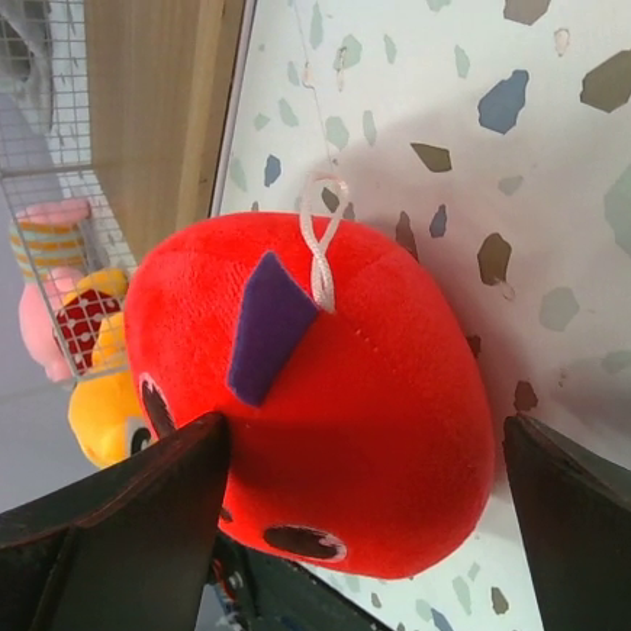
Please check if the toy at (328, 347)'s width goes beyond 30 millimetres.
Yes.
